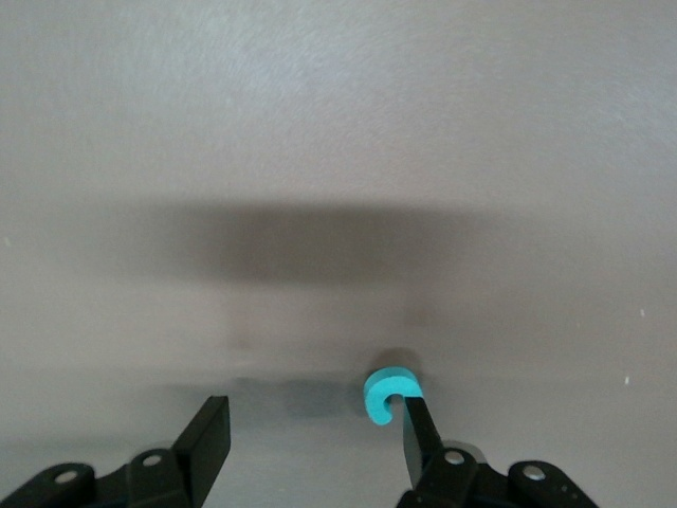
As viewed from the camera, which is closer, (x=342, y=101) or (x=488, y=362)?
(x=342, y=101)

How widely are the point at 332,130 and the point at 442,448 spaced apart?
10.9cm

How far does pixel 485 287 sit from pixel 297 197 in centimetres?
8.4

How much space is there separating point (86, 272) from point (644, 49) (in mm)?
220

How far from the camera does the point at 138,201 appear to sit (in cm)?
14.7

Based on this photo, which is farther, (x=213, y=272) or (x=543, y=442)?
(x=543, y=442)

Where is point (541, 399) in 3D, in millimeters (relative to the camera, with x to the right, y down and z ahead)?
(91, 64, 186)

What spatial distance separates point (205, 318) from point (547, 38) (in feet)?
0.534

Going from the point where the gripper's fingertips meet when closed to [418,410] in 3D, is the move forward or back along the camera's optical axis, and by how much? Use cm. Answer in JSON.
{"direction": "back", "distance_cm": 2.2}

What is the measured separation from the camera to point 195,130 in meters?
0.142

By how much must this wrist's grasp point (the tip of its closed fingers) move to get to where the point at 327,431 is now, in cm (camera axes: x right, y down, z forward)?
(0.4, 1.4, 1.7)

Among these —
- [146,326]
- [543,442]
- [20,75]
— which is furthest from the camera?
[543,442]

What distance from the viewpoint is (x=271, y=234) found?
0.155 meters

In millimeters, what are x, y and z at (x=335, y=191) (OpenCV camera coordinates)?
(-2, -25, 152)

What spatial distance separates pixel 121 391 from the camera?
0.167m

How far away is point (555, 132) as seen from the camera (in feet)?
0.501

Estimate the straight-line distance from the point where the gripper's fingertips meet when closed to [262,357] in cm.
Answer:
3.1

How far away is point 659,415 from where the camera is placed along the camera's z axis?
19.4cm

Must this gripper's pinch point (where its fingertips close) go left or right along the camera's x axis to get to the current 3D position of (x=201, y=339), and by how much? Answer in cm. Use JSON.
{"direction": "left", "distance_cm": 4.6}

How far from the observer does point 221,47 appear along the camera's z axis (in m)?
0.136

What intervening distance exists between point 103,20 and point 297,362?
13.9cm

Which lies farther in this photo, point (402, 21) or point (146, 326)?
point (146, 326)

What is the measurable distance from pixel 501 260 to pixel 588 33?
0.086 m

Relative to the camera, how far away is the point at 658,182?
0.161 metres

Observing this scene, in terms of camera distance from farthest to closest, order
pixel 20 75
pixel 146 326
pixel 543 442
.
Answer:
pixel 543 442 > pixel 146 326 > pixel 20 75

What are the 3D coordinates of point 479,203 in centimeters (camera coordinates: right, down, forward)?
(5.3, -2.1, 15.8)

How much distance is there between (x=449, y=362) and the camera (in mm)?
176
